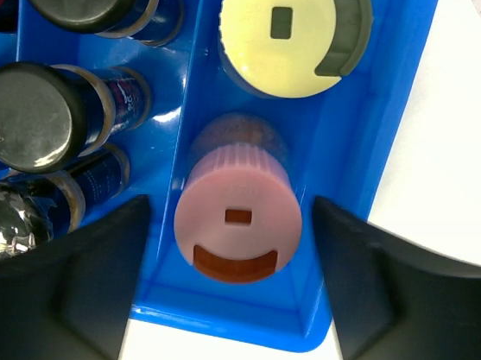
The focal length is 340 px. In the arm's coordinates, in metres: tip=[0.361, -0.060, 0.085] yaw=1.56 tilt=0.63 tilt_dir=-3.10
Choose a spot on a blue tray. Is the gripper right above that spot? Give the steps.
Blue tray: at (215, 318)
Where the gripper would land: (229, 202)
Error right in the image: about -0.007 m
Error up in the image: about -0.062 m
Image right, in the arm's axes = (cos(yaw), sin(yaw)) = (cos(1.56), sin(1.56)) = (0.011, 1.000)
Image up, in the arm's axes = (-sin(yaw), cos(yaw)) = (-1.000, 0.011)
Move = error right * image right + error up * image up = -0.007 * (0.011, 1.000) + (-0.062) * (-1.000, 0.011) = (0.062, -0.008) m
Target = tip + move = (0.361, -0.060) + (0.062, -0.008) = (0.423, -0.068) m
Length of the move = sqrt(0.062^2 + (-0.008)^2) = 0.063 m
Lined up (within 0.02 m)? 0.063 >= 0.02, so no
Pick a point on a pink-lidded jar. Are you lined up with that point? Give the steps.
Pink-lidded jar: at (237, 225)
Where the gripper would land: (229, 202)
Error right in the image: about 0.005 m
Error up in the image: about 0.003 m
Image right, in the arm's axes = (cos(yaw), sin(yaw)) = (cos(1.56), sin(1.56)) = (0.011, 1.000)
Image up, in the arm's axes = (-sin(yaw), cos(yaw)) = (-1.000, 0.011)
Move = error right * image right + error up * image up = 0.005 * (0.011, 1.000) + 0.003 * (-1.000, 0.011) = (-0.003, 0.005) m
Target = tip + move = (0.361, -0.060) + (-0.003, 0.005) = (0.358, -0.055) m
Length of the move = sqrt((-0.003)^2 + 0.005^2) = 0.006 m
Lined up (within 0.02 m)? 0.006 < 0.02, so yes
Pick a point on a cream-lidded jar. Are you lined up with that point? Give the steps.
Cream-lidded jar: at (287, 22)
Where the gripper would land: (229, 202)
Error right in the image: about 0.021 m
Error up in the image: about 0.069 m
Image right, in the arm's axes = (cos(yaw), sin(yaw)) = (cos(1.56), sin(1.56)) = (0.011, 1.000)
Image up, in the arm's axes = (-sin(yaw), cos(yaw)) = (-1.000, 0.011)
Move = error right * image right + error up * image up = 0.021 * (0.011, 1.000) + 0.069 * (-1.000, 0.011) = (-0.069, 0.022) m
Target = tip + move = (0.361, -0.060) + (-0.069, 0.022) = (0.292, -0.038) m
Length of the move = sqrt((-0.069)^2 + 0.022^2) = 0.072 m
Lined up (within 0.02 m)? 0.072 >= 0.02, so no
